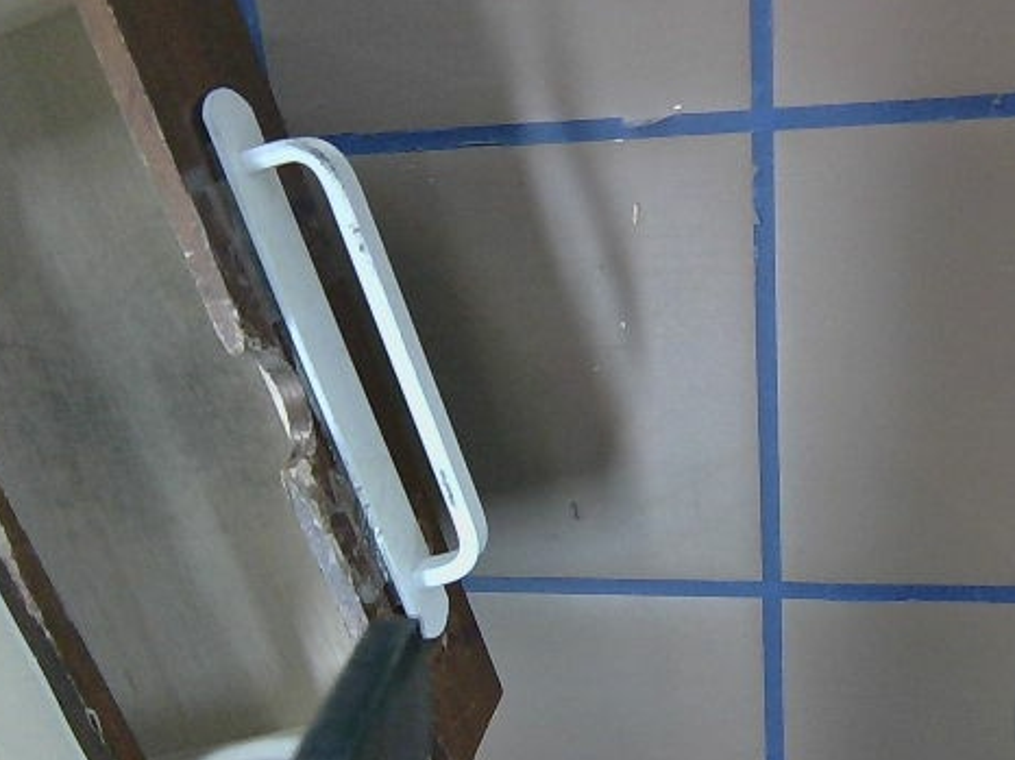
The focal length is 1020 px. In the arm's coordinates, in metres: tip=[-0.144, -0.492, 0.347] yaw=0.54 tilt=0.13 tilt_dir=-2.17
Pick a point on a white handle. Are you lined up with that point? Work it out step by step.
White handle: at (251, 160)
Going straight down, the gripper lands at: (770, 292)
Gap right in the picture ~ -0.164 m
Gap up in the picture ~ 0.069 m
Picture right, in the arm's axes = (cos(yaw), sin(yaw)) = (cos(0.54), sin(0.54)) = (0.858, 0.514)
Picture up, in the arm's axes = (-sin(yaw), cos(yaw)) = (-0.514, 0.858)
Move = gap right * picture right + gap up * picture up = -0.164 * (0.858, 0.514) + 0.069 * (-0.514, 0.858) = (-0.176, -0.025) m
New position = tip + move = (-0.144, -0.492) + (-0.176, -0.025) = (-0.320, -0.517) m
Length of the move = sqrt((-0.176)**2 + (-0.025)**2) = 0.178 m
Lined up (within 0.02 m)? 0.178 >= 0.02, so no
